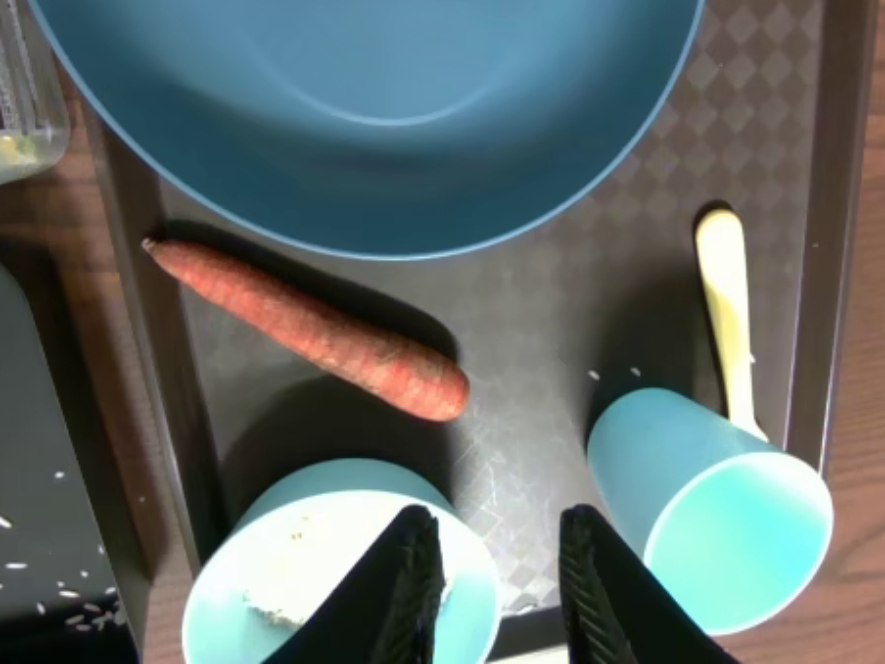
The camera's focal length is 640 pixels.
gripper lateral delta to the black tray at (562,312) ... 0.03 meters right
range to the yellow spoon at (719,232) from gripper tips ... 0.22 meters
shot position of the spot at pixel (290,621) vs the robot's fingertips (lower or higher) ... lower
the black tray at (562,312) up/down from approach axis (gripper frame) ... 0.05 meters down
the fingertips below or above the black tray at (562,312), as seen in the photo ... below
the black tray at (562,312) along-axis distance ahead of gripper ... 0.18 meters
